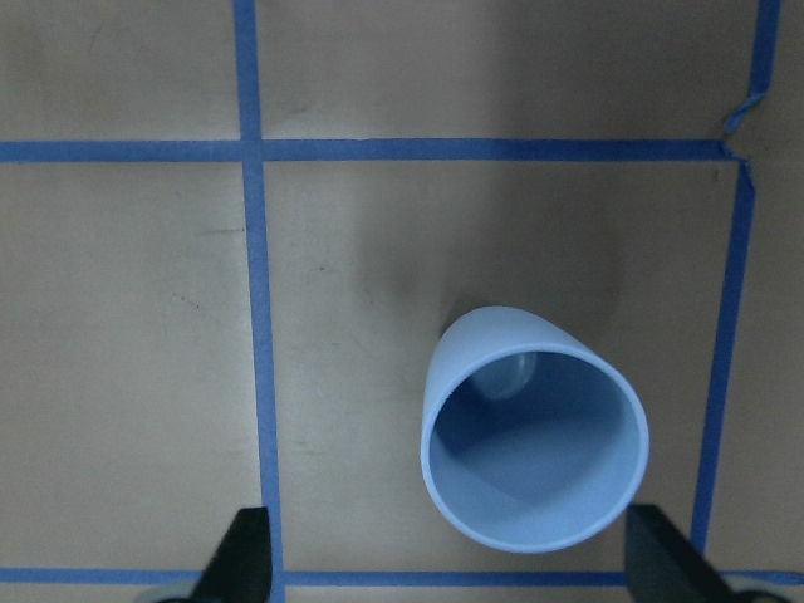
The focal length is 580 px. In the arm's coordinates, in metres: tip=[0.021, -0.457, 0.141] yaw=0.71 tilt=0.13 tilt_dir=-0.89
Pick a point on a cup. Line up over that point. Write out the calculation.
Cup: at (534, 426)
Going straight down, the gripper lands at: (430, 349)
Gap right in the picture ~ 0.048 m
Gap up in the picture ~ -0.029 m
Picture right, in the arm's axes = (cos(yaw), sin(yaw)) = (cos(0.71), sin(0.71)) = (0.758, 0.652)
Picture up, in the arm's axes = (-sin(yaw), cos(yaw)) = (-0.652, 0.758)
Move = gap right * picture right + gap up * picture up = 0.048 * (0.758, 0.652) + (-0.029) * (-0.652, 0.758) = (0.055, 0.009) m
Target = tip + move = (0.021, -0.457) + (0.055, 0.009) = (0.076, -0.448) m
Distance to move = sqrt(0.055**2 + 0.009**2) = 0.056 m
Lined up before the move (within 0.02 m)? 0.056 >= 0.02, so no
